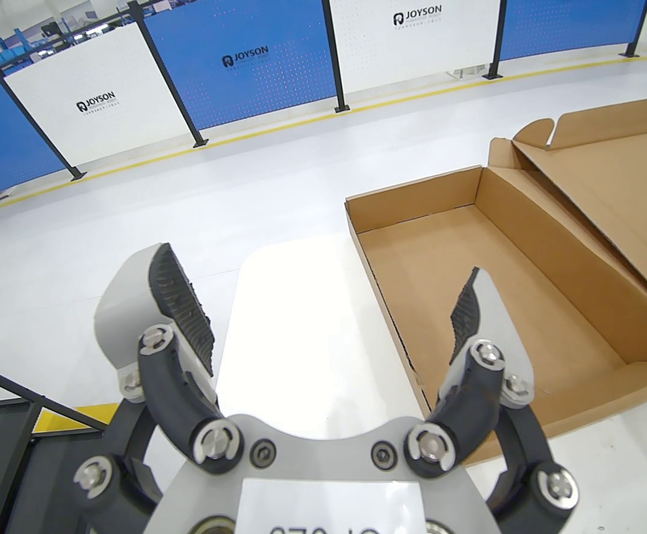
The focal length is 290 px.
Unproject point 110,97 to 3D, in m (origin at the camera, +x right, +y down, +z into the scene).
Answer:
(-1.801, -1.424, 2.218)

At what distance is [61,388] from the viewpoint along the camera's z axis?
1.141m

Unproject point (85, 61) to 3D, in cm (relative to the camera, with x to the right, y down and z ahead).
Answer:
(-188.6, -162.5, 201.3)

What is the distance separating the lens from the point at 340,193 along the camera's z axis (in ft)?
5.446

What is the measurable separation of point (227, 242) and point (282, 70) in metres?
1.697

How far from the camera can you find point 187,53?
6.920ft

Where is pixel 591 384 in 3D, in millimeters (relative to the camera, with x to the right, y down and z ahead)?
(246, 108, 254)

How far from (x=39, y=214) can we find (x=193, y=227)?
67.40 inches

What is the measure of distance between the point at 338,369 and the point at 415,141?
195.0cm

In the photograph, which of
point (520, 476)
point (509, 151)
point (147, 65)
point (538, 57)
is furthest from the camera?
point (538, 57)

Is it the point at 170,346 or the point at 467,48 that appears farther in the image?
the point at 467,48

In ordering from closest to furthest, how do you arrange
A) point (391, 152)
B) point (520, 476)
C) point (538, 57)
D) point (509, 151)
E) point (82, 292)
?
point (520, 476), point (509, 151), point (82, 292), point (391, 152), point (538, 57)

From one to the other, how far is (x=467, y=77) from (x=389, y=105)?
83.2 centimetres

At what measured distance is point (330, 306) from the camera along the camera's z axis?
0.366 metres

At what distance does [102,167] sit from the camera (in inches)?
101.47

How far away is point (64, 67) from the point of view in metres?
2.007

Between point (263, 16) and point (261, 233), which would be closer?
point (261, 233)

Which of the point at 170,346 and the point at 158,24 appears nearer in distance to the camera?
the point at 170,346

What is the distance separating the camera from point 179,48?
2077mm

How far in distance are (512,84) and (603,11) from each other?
3.317 feet

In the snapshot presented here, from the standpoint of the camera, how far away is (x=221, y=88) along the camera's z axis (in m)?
2.323

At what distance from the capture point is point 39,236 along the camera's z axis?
1.977m

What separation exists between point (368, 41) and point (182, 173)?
72.29 inches
